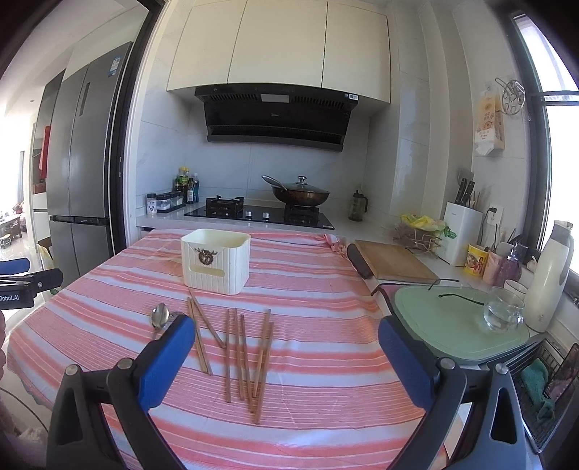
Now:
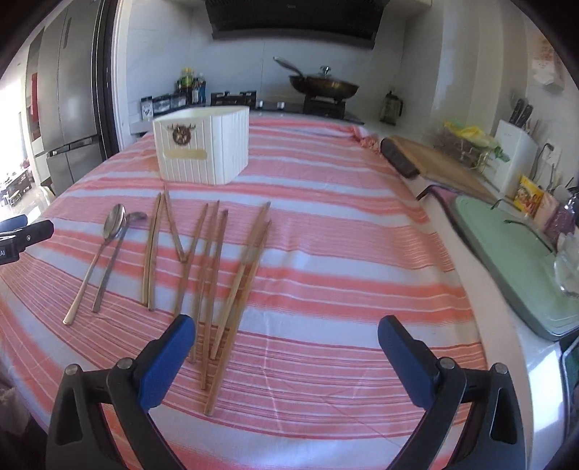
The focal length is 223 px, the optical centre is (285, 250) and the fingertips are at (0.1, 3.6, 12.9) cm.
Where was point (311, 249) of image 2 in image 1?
[300, 338]
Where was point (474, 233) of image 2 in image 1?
[405, 318]
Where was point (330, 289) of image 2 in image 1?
[314, 359]
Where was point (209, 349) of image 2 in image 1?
[251, 392]
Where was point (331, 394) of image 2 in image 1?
[320, 409]
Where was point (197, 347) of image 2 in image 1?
[244, 393]
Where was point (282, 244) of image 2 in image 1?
[282, 336]
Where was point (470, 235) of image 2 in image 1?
[402, 319]
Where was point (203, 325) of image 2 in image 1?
[245, 381]
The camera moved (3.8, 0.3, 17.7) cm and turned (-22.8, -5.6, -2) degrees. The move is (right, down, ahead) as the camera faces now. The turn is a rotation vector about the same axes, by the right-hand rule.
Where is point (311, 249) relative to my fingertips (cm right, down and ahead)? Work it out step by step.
Same point in image 1: (300, 338)
Lens distortion: small
Without the rotation = (300, 338) rotated by (22.8, 5.6, 2) degrees = (319, 246)
Disparity in x = 319 - 311 = 8 px, too small to triangulate
Estimated depth ≈ 26.2 cm
Right of the camera = (x - centre x) * depth / focal length = (311 - 285) * 26.2 / 223 = 3.1 cm
Down from the camera = (y - centre y) * depth / focal length = (249 - 250) * 26.2 / 223 = -0.1 cm
Offset = (right, down, depth) - fingertips = (3.1, -0.1, 26.2) - (0.1, 3.6, 12.9) = (3.0, -3.7, 13.3) cm
Would the fingertips close on that exact spot? no
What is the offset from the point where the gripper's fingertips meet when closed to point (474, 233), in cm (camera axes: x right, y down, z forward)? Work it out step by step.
Same point in image 1: (405, 318)
Lens distortion: too large to triangulate
Estimated depth ≈ 19.8 cm
Right of the camera ≈ 23.1 cm
Down from the camera ≈ -2.0 cm
Offset = (right, down, depth) - fingertips = (23.1, -2.0, 19.8) - (0.1, 3.6, 12.9) = (23.0, -5.6, 6.9) cm
Would the fingertips close on that exact spot? no
